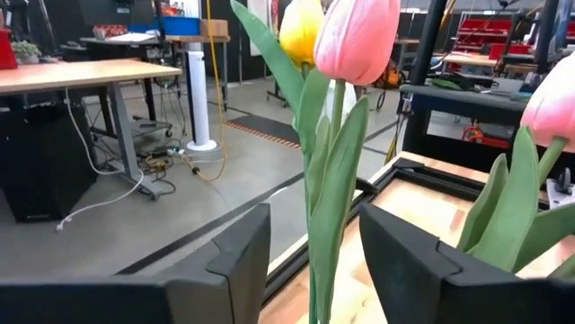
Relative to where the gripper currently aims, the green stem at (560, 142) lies 9.5 centimeters to the right and 2.5 centimeters up.
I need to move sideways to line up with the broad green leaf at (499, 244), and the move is 7.2 centimeters to the right.
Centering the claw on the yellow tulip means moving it 0.3 centimeters to the left and 7.6 centimeters up.
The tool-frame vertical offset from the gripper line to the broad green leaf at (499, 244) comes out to 1.2 centimeters down.
